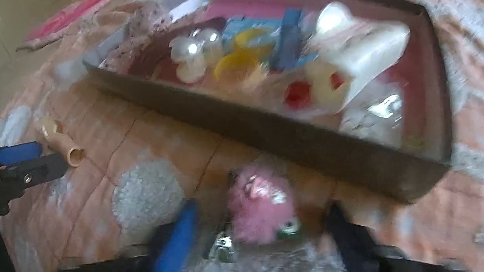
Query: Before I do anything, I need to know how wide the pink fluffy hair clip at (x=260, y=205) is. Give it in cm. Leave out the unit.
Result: 2.9
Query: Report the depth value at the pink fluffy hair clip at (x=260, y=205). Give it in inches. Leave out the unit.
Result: 4.0
